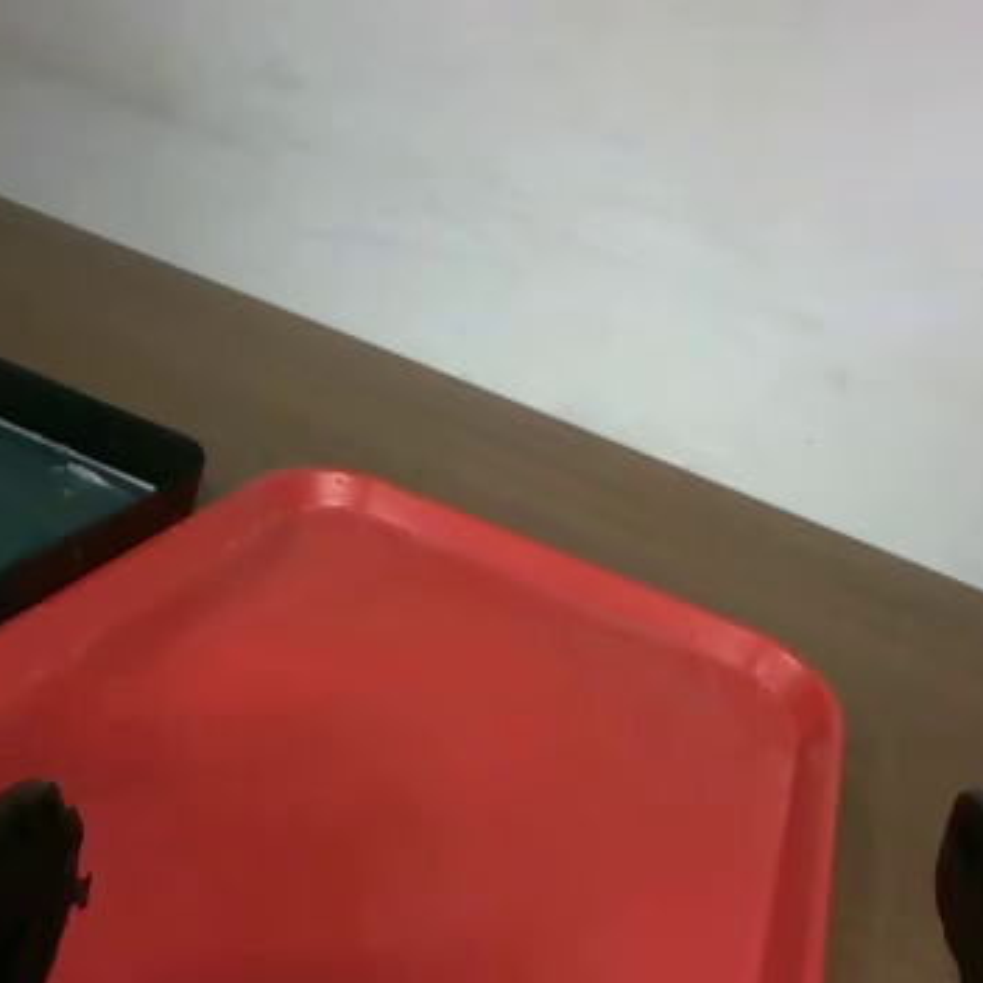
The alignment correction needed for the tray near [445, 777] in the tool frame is 2.3 centimeters to the left and 16.1 centimeters down.
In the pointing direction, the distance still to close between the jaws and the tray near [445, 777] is 19.0 centimeters.
